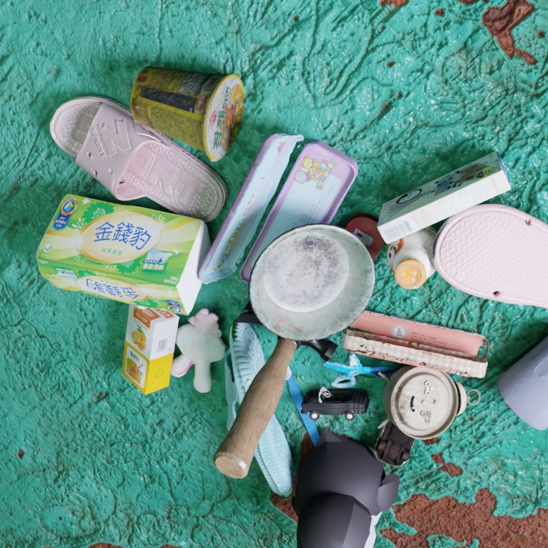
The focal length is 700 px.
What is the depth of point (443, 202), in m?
0.78
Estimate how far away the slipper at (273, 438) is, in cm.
95.5
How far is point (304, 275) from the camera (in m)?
0.84
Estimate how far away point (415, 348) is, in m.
0.86
